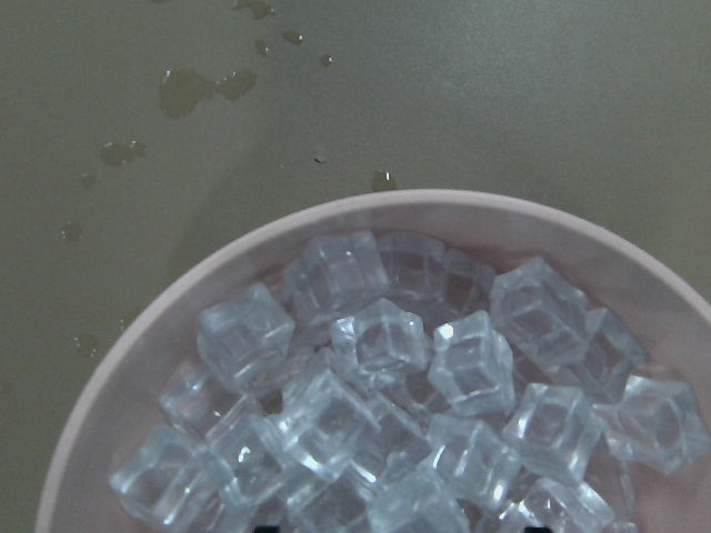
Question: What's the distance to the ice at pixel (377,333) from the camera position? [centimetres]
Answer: 16.8 cm

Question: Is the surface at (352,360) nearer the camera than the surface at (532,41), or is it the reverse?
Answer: the surface at (352,360)

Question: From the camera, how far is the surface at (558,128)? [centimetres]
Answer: 22.7 cm

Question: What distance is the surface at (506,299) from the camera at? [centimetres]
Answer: 16.1 cm

